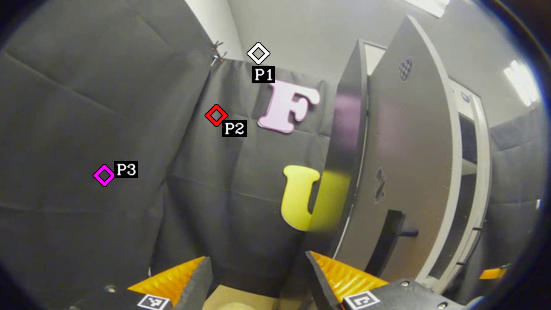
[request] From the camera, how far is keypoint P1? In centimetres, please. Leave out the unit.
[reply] 257.4
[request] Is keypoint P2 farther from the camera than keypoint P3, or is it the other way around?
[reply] keypoint P2
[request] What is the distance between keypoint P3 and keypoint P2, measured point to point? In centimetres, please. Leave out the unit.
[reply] 63.9
